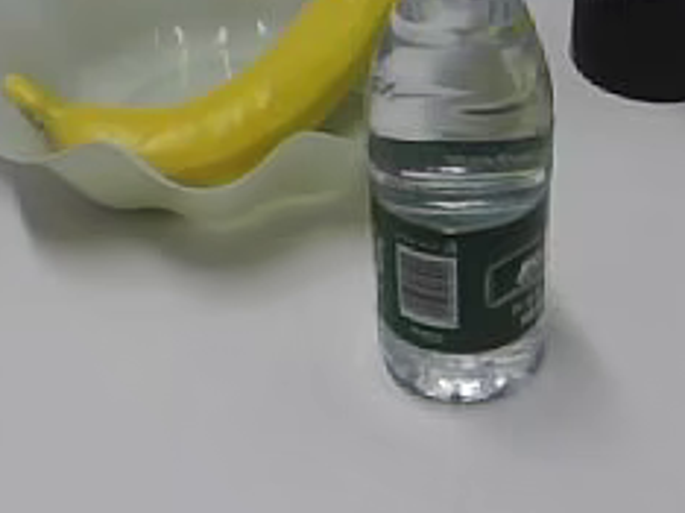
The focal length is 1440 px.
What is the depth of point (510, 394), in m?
0.497
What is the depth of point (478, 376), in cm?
48.4
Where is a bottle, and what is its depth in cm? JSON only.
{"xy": [458, 77], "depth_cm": 40.9}
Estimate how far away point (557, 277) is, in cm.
53.9
